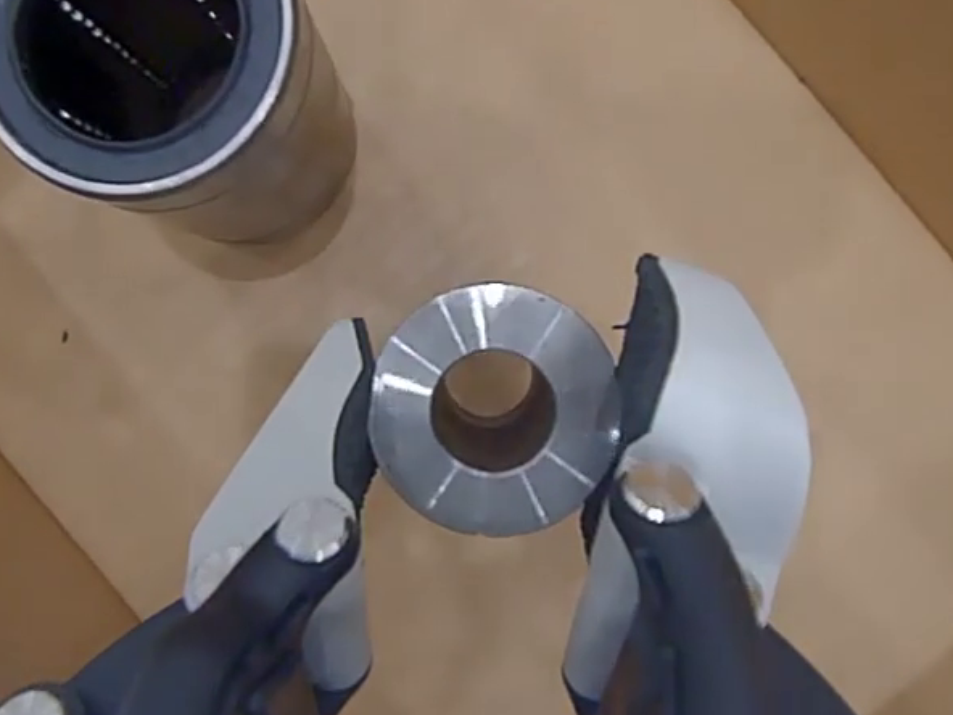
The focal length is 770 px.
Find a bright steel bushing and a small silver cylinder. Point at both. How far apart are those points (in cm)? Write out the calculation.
Bright steel bushing: at (509, 435), depth ~ 11.9 cm
Small silver cylinder: at (144, 52), depth ~ 13.2 cm
Difference across the image ~ 8.9 cm
Depth difference = 13.2 - 11.9 = 1.3 cm
Distance = sqrt(difference across the image**2 + depth difference**2) = sqrt(8.9**2 + 1.3**2) = 9.0 cm
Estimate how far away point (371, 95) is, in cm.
17.5
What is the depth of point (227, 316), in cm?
17.8
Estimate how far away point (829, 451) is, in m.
0.17
